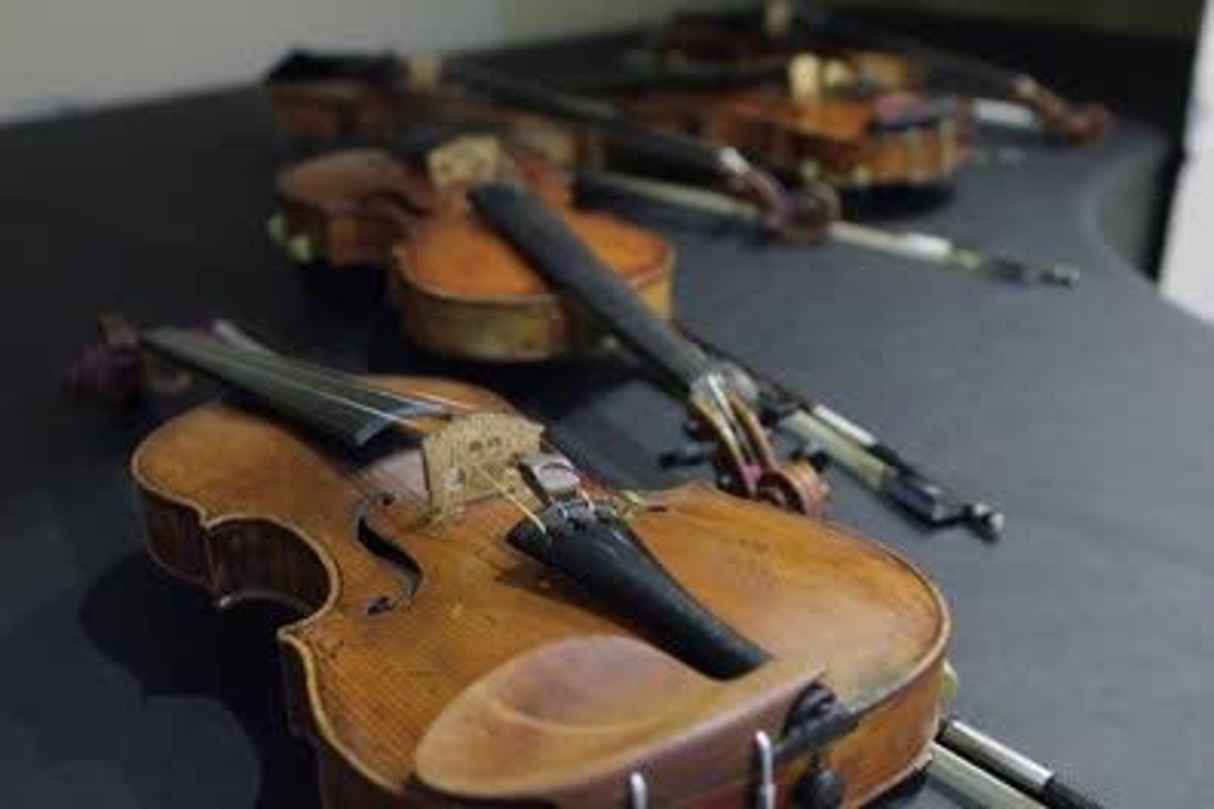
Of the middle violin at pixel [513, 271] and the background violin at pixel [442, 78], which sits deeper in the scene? The background violin
